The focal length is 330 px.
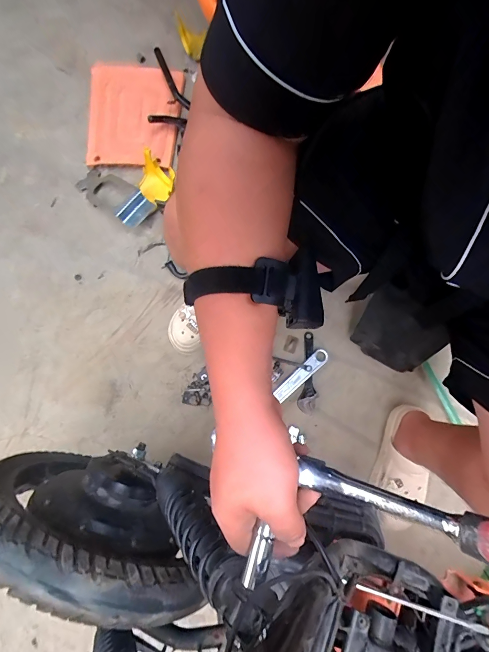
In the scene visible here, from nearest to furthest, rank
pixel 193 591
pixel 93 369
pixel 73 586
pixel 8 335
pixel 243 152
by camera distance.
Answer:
pixel 243 152
pixel 73 586
pixel 193 591
pixel 93 369
pixel 8 335

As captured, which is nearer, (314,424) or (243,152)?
(243,152)

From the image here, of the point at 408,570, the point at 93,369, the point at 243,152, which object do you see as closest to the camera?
the point at 243,152

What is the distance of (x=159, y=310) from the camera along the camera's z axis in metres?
0.862

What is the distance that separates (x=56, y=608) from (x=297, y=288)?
1.293ft

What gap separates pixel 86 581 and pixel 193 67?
1.322m

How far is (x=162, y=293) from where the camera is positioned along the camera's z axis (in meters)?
0.874

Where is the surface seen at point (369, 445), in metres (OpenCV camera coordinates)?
(0.311, 0.297, 0.822)

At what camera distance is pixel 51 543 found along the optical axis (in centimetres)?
35.0

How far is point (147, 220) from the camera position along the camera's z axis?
883 millimetres

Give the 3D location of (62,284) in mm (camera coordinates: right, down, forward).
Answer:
(-470, -106, 853)

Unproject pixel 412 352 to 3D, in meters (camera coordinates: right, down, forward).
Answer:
(0.362, 0.057, 0.712)

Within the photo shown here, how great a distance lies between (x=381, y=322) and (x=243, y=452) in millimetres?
558

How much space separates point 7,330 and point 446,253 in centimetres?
99.4

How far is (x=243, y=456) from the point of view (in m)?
0.235

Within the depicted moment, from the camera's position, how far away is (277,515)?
228 millimetres

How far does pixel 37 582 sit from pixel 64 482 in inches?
7.46

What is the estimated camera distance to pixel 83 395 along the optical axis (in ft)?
2.589

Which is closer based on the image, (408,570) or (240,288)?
(240,288)

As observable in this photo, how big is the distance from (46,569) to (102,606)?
0.224 feet

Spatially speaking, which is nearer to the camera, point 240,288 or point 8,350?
point 240,288

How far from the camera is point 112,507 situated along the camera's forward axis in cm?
46.5

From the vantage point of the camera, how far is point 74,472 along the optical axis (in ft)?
1.768
